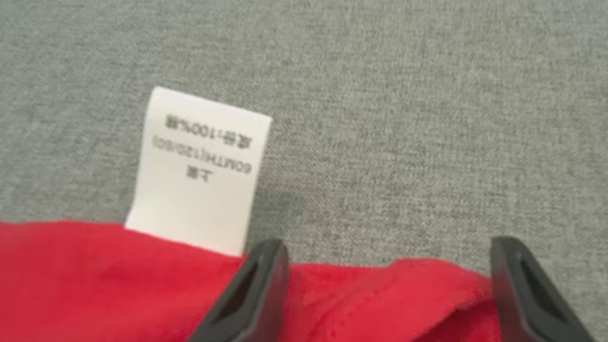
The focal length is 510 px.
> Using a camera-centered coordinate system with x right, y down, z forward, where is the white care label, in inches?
(-1.3, -0.6, 4.0)
